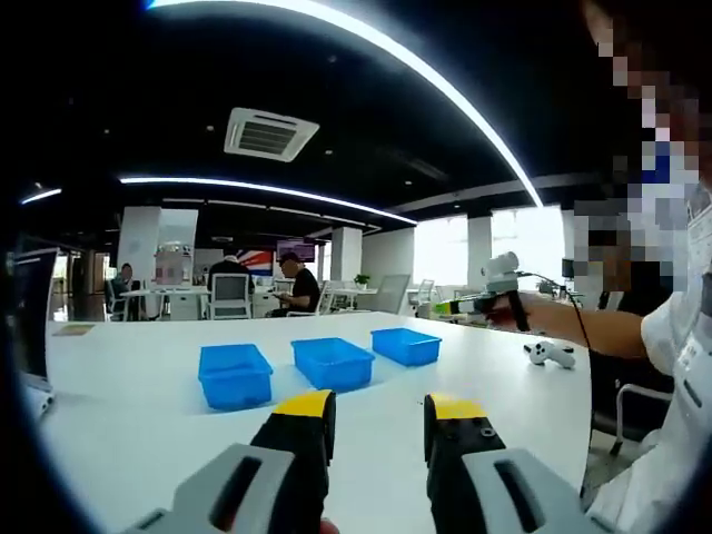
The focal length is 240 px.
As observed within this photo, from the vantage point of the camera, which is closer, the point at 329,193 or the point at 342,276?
the point at 329,193

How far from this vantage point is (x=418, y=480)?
0.582 ft

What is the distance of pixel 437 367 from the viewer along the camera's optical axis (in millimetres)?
518

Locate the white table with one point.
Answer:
[135,411]

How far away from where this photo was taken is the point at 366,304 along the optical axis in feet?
13.25

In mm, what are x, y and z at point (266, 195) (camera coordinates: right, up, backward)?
(-2025, 1711, -3916)

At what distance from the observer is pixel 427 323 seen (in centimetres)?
111.8

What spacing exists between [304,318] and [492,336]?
2.807ft

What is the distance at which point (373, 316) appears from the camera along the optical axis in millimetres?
1278

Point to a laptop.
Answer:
(29, 317)

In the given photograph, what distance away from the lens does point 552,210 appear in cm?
321.0

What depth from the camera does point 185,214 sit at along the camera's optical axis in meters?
2.80

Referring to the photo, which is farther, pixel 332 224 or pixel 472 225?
pixel 332 224

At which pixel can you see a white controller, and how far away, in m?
(551, 353), 0.446 m

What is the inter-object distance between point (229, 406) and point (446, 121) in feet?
9.24

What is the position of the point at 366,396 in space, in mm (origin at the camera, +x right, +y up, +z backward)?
(-11, -193, -377)

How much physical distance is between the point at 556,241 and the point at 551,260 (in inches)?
14.40

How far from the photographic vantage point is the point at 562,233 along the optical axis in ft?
10.11

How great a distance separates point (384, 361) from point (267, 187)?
3601 mm
